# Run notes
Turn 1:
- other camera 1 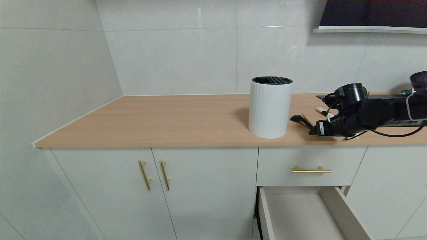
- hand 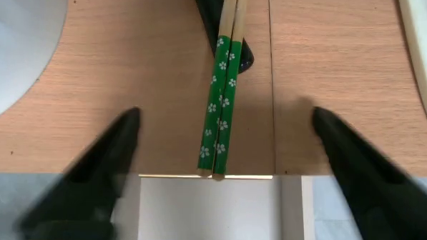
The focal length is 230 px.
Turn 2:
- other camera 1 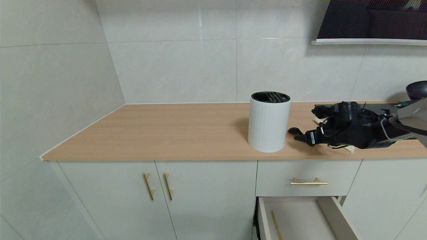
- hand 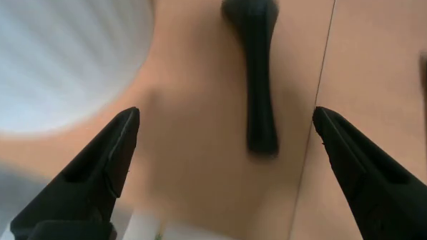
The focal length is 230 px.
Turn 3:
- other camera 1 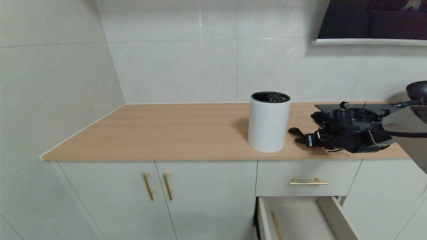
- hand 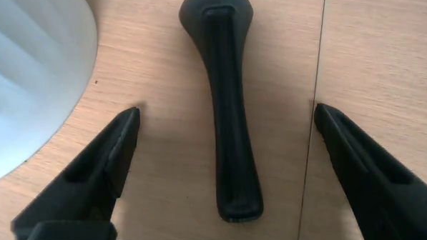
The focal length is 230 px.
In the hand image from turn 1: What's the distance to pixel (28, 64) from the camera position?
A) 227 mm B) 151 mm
B)

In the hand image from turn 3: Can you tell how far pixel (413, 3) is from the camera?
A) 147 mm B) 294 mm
A)

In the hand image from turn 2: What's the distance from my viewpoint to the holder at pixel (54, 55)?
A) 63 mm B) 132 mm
B)

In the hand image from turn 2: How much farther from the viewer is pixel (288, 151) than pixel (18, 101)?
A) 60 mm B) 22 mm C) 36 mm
C)

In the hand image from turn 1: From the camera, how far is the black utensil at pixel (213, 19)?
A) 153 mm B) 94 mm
A)

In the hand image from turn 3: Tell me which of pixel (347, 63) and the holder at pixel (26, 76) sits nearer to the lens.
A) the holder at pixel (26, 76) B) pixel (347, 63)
A)

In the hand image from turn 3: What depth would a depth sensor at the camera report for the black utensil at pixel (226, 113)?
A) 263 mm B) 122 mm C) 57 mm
B)

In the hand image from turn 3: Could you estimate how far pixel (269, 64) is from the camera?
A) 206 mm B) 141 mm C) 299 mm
B)

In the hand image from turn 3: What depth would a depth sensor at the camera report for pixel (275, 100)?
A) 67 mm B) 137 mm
B)

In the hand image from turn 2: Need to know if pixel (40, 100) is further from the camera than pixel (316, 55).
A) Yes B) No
B)

